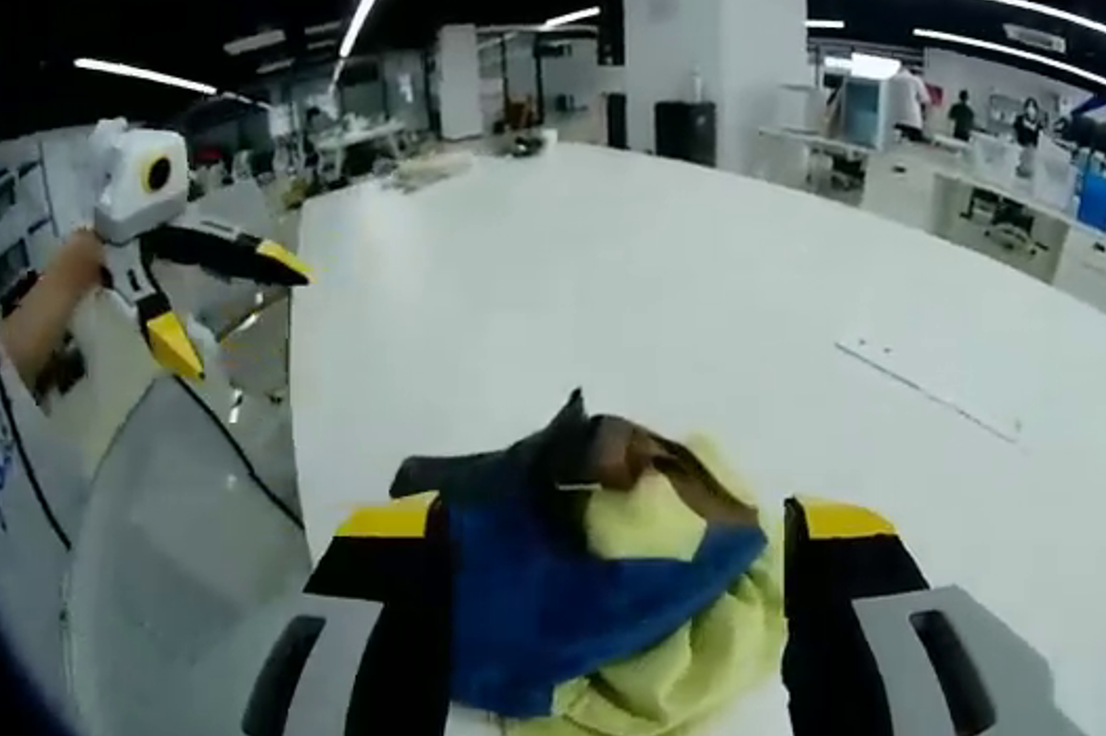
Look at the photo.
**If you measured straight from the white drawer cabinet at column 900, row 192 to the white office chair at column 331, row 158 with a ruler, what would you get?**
5796 millimetres

